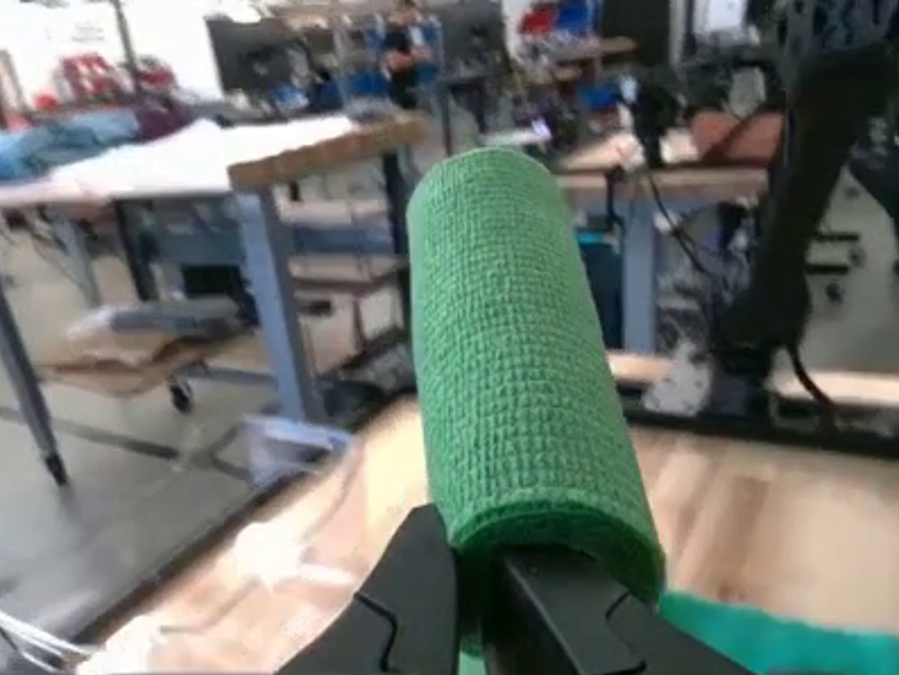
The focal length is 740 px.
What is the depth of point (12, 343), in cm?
239.4
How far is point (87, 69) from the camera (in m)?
4.07
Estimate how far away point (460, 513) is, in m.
0.10
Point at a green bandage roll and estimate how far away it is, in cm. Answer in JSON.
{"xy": [535, 483], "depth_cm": 9.4}
